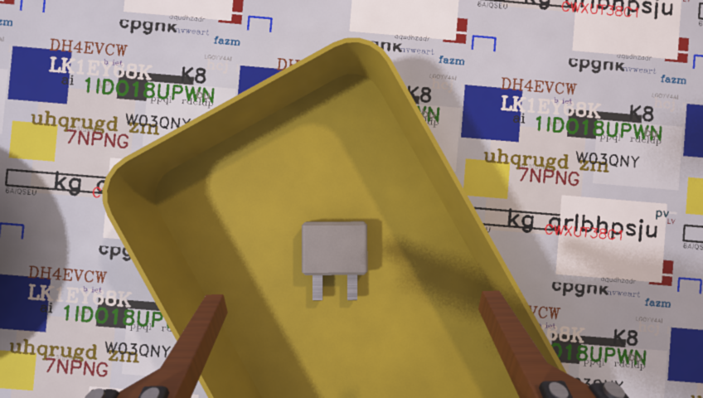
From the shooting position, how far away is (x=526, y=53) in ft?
0.746

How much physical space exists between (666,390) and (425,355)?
0.540 ft

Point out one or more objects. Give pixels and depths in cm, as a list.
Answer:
- tray (289, 173): 22.2 cm
- plug (334, 253): 20.8 cm

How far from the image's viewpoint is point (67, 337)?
0.222m

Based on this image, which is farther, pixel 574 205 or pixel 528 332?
pixel 574 205

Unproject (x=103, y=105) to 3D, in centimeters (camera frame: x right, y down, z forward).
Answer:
(-16.6, -6.2, 22.4)

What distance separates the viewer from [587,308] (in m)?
0.226

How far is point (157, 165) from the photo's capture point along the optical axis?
203 mm

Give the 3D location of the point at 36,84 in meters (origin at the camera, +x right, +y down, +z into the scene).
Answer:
(-0.210, -0.077, 0.224)

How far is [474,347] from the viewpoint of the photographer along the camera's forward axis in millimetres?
222

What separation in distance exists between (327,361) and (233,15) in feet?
0.784

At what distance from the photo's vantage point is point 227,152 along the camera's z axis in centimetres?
22.1

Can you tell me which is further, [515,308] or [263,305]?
[263,305]

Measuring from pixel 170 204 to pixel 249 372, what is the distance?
12.2 cm

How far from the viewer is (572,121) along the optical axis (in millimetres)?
227

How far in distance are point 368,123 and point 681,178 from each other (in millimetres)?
215

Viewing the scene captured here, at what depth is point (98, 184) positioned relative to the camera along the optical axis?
0.732ft
